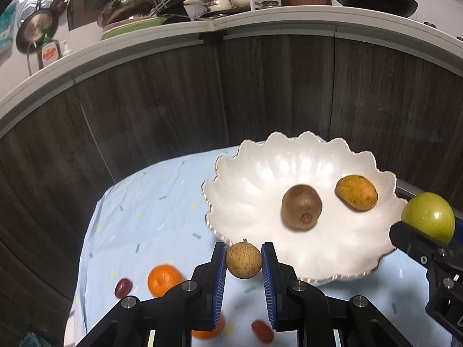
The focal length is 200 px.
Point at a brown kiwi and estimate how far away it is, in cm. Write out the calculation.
Pixel: (301, 210)
Edges: (281, 205), (321, 210)
Span in pixels = √((321 − 281)² + (210 − 205)²) = 40 px
Physical span ≈ 5.4 cm
Distance = focal length × physical span / span in pixels = 200 × 5.4 / 40 = 27.0 cm
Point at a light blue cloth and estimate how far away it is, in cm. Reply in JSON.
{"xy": [147, 210], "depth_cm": 33.9}
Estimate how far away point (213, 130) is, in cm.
68.9
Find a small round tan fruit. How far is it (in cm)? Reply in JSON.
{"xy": [244, 260], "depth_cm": 10.9}
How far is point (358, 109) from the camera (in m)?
0.388
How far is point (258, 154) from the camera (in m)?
0.353
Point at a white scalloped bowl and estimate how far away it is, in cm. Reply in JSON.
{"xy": [246, 184], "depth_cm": 33.9}
